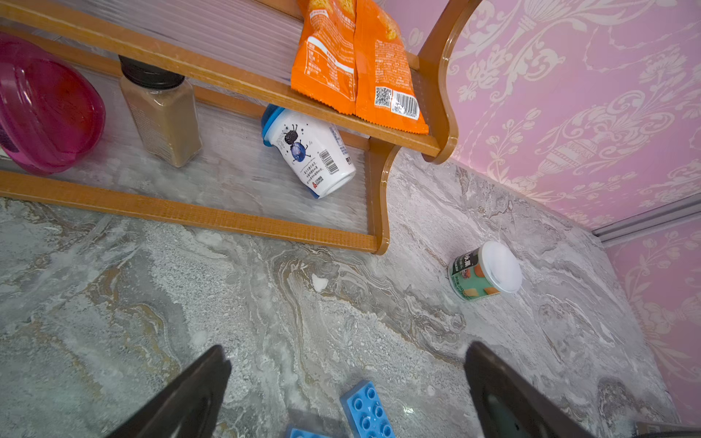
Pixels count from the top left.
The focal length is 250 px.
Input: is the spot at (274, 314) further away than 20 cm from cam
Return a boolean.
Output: True
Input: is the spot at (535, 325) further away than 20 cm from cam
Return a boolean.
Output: True
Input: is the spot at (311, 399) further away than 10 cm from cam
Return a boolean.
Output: True
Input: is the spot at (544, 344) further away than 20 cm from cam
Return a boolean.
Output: True
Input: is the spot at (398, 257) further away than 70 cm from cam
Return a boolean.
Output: False
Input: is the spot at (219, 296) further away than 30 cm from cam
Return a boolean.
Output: False
